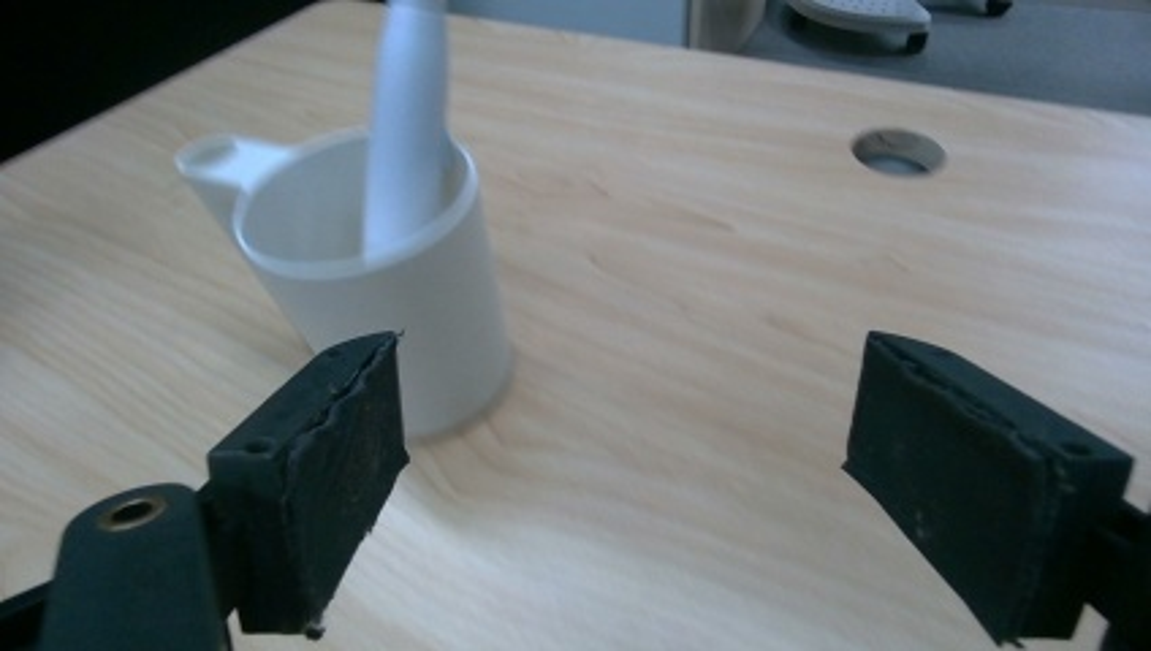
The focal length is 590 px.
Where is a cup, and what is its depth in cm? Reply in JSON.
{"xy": [386, 278], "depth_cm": 17.2}
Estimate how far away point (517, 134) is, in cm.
38.3
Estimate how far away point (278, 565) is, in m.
0.07
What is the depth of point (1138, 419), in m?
0.22
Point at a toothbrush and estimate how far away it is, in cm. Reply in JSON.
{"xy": [403, 120], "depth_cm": 18.3}
